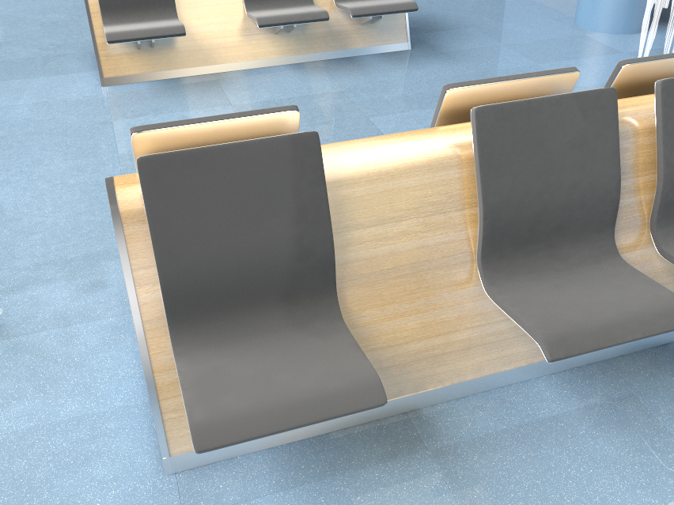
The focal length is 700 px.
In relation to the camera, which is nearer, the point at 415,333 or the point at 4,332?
the point at 415,333

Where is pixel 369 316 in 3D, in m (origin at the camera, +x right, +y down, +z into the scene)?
(0.10, 0.20, 2.15)

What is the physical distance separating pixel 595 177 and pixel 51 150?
2.98 metres

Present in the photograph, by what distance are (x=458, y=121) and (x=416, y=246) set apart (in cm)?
48

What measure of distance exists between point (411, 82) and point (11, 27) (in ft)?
11.8

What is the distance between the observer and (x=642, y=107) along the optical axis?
2325mm

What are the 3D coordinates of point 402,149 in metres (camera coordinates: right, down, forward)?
(0.19, -0.31, 2.09)

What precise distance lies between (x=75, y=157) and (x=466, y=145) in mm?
2511

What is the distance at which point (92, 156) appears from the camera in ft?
12.7

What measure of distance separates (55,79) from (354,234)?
365 centimetres

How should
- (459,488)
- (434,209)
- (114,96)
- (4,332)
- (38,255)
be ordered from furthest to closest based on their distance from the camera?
(114,96)
(38,255)
(4,332)
(434,209)
(459,488)

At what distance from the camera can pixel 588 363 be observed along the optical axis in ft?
7.97

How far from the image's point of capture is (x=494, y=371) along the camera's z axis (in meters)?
2.33

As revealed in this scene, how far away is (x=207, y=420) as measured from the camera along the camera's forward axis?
169cm

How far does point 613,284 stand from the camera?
215 cm

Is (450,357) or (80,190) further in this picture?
(80,190)

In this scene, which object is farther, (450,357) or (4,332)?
(4,332)

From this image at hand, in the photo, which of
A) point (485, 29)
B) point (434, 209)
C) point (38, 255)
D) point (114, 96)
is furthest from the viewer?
point (485, 29)

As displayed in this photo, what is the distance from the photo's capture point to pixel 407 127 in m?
4.14

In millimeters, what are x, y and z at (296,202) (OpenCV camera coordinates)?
(-112, -137, 1933)

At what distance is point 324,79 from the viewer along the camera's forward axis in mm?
4835

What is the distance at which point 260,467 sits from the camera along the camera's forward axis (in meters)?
2.08

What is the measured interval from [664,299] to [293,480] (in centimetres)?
121
